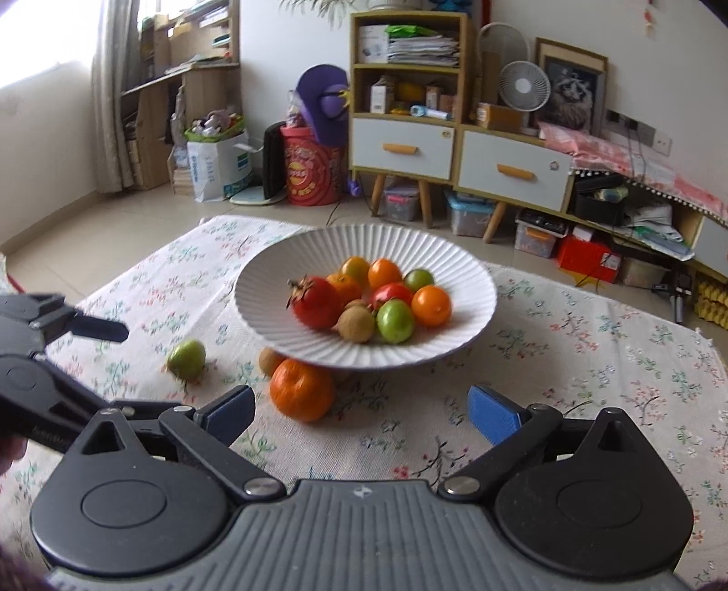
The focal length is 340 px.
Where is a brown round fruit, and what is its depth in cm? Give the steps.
Location: (357, 325)
Edge pixels: (340, 317), (374, 332)
Span in the image = √((374 − 340)² + (332 − 317)²) = 37 px
Real span ≈ 2.5 cm
Distance = focal length × real span / span in the image = 340 × 2.5 / 37 = 23.0 cm
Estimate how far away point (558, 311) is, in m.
0.300
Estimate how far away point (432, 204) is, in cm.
117.9
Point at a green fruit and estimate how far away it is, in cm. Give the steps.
Location: (395, 318)
Edge pixels: (385, 303), (405, 340)
Span in the image = √((405 − 385)² + (340 − 303)²) = 42 px
Real span ≈ 2.9 cm
Distance = focal length × real span / span in the image = 340 × 2.9 / 42 = 23.5 cm
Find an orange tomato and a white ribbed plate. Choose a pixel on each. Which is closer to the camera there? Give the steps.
Orange tomato: at (431, 302), depth ≈ 22.9 cm
White ribbed plate: at (319, 251), depth ≈ 32.5 cm
Depths: 22.9 < 32.5
Closer: orange tomato
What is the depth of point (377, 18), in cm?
80.2
